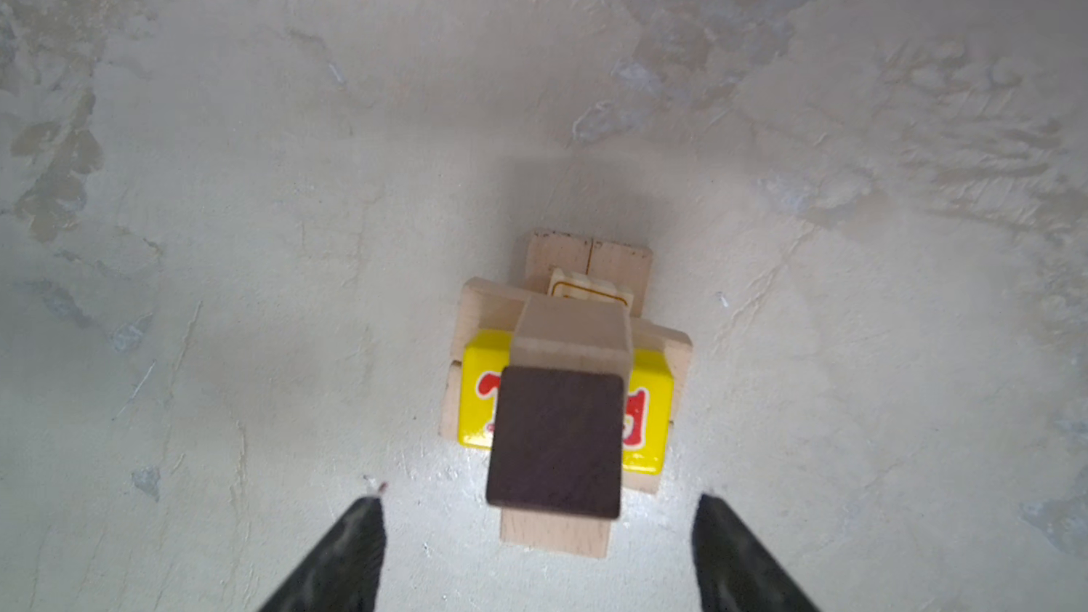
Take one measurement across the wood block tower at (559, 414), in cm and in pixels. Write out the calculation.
Actual span ≈ 10.4 cm
Opposite edges: (535, 547), (591, 240)
Span in the image = √((591 − 535)² + (547 − 240)²) = 312 px
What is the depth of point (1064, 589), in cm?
20.7
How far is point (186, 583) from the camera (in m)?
0.25
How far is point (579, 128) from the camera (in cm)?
20.5
